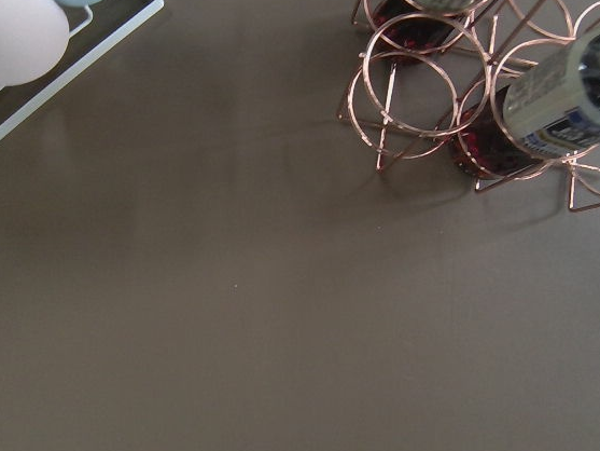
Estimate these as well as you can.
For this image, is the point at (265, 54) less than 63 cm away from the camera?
Yes
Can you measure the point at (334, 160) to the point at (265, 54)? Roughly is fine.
Roughly 11 cm.
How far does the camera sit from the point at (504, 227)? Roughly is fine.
45 cm.
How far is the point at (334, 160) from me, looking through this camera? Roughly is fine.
44 cm, roughly.
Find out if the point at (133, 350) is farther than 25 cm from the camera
Yes
